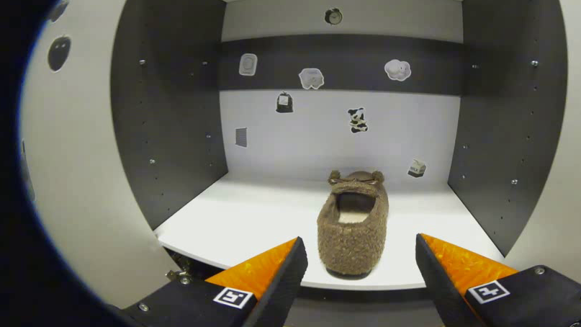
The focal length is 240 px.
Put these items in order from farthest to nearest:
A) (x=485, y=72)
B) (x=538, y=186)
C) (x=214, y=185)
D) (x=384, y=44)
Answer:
(x=214, y=185)
(x=384, y=44)
(x=485, y=72)
(x=538, y=186)

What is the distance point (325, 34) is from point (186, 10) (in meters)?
0.281

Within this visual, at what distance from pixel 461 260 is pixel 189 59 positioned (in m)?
0.483

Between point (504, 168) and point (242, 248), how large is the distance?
380 millimetres

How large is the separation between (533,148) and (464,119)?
201 millimetres

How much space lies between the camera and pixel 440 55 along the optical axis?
31.3 centimetres

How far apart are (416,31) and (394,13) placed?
2.35 inches

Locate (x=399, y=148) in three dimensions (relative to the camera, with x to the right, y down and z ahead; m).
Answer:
(0.210, -0.030, 0.412)

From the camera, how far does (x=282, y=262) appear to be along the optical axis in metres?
0.127

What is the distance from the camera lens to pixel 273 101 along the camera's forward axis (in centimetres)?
45.0

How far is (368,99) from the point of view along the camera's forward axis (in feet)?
1.288

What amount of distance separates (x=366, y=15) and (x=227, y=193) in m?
0.478

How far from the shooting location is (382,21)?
32.4 centimetres

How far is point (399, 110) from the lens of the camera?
38.3cm

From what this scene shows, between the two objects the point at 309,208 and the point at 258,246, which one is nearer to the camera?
the point at 258,246

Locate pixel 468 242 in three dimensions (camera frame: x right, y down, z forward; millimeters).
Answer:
(239, 144, 242)

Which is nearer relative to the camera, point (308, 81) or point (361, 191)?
point (361, 191)

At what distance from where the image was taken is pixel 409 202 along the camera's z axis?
0.374m

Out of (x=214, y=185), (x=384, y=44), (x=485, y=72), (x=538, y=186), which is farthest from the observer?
(x=214, y=185)

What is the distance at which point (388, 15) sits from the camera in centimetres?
31.4

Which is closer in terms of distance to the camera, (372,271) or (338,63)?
(372,271)

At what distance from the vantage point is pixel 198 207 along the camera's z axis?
414 mm

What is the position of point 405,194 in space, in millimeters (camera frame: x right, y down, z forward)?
(215, 75, 399)
